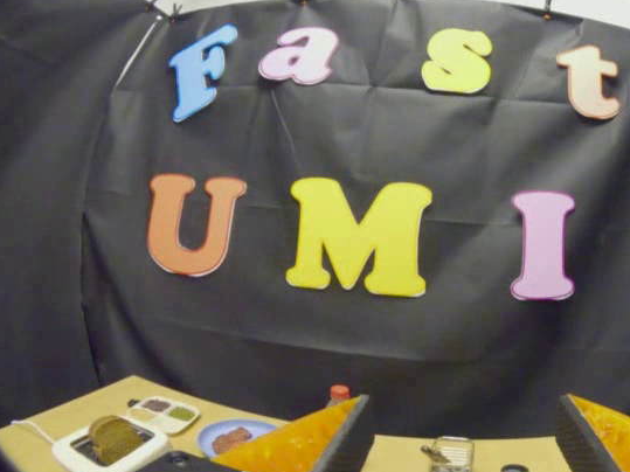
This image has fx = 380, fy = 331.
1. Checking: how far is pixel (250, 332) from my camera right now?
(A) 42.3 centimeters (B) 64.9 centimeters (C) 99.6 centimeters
(C)
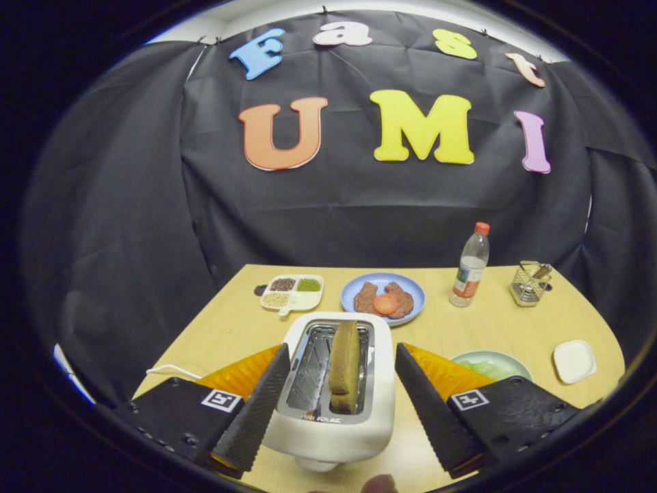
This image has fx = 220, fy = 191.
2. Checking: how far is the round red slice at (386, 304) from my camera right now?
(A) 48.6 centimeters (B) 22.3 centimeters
(A)
